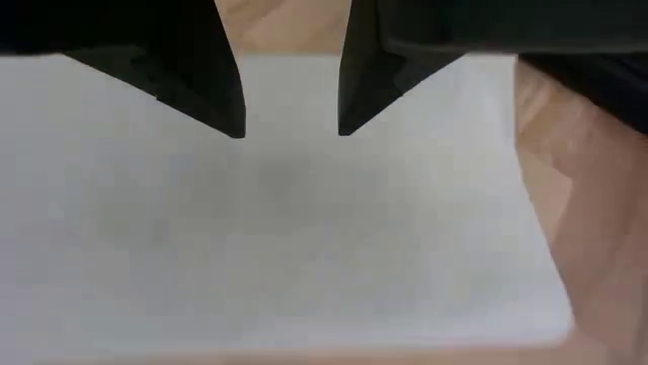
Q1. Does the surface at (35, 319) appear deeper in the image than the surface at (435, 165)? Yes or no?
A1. No

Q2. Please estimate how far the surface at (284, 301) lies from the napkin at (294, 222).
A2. Approximately 3.0 cm.

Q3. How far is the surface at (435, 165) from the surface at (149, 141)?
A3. My estimate is 12.8 cm.

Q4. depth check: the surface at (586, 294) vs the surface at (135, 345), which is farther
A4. I think the surface at (586, 294).

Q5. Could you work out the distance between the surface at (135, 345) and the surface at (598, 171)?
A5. Straight line: 22.2 cm.

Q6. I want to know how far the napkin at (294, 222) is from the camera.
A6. Roughly 13.3 cm.

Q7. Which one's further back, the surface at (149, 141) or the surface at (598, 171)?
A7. The surface at (598, 171) is further away.

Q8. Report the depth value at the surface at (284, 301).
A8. Close to 12.1 cm.

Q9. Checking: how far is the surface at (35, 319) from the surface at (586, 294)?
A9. The distance is about 21.2 cm.

